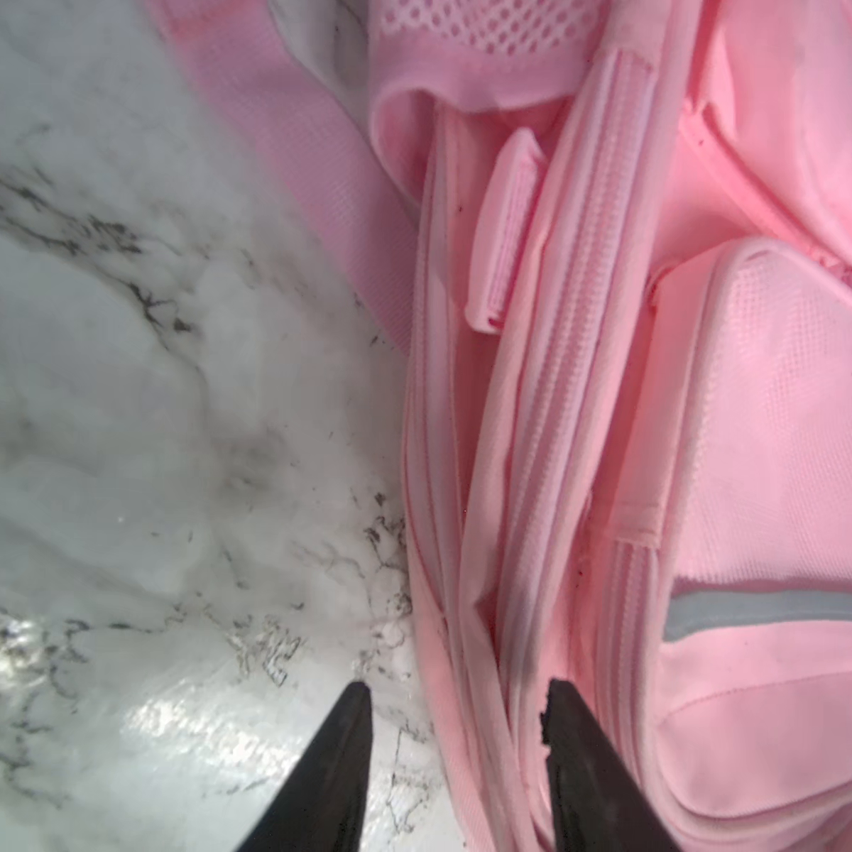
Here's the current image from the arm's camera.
### How far forward until the jaws are level with the pink backpack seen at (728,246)? Report lengths in mm. Number only.
54

### Find the left/right offset of the pink backpack relative to the tips of the gripper. Report lengths in mm.
66 to the right

### in the cam frame, jaws up or down toward the pink backpack
up

